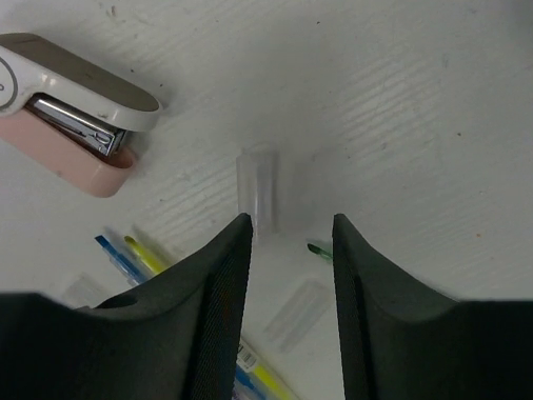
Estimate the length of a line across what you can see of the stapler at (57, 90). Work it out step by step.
Actual size ≈ 4.1 cm
Endpoints: (25, 153), (75, 55)
Size in pixels = √((75 − 25)² + (153 − 55)²) = 110 px
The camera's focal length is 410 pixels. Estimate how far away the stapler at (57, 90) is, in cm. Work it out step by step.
Distance from the camera = focal length × actual size / size in pixels = 410 × 4.1 / 110 = 15.3 cm
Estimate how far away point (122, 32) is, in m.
0.155
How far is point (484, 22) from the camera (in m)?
0.157
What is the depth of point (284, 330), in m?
0.209
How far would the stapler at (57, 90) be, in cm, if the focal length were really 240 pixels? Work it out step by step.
Distance from the camera = focal length × actual size / size in pixels = 240 × 4.1 / 110 = 8.9 cm
